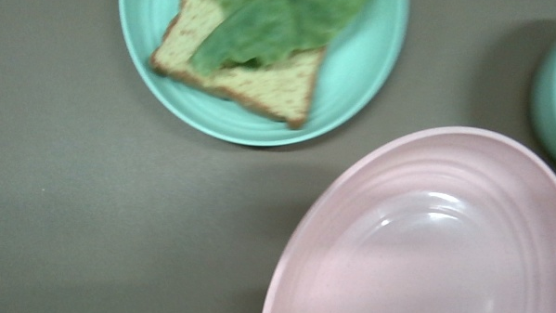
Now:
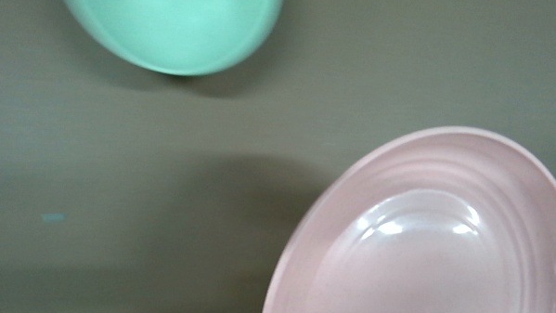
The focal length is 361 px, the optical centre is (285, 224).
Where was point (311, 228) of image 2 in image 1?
moved
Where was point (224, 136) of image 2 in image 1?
out of view
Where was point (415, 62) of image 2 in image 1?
out of view
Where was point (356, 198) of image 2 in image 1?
moved
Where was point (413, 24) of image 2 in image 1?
out of view
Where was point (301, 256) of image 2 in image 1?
moved
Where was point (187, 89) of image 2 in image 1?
out of view
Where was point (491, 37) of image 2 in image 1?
out of view
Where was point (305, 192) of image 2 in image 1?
out of view
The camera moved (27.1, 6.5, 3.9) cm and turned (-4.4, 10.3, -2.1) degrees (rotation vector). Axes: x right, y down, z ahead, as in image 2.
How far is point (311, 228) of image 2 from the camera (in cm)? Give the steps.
Match in image 1: it moved, so can't triangulate
Depth: about 16.5 cm
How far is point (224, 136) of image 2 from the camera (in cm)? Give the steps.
Match in image 1: out of view, so can't triangulate
Depth: about 30.2 cm
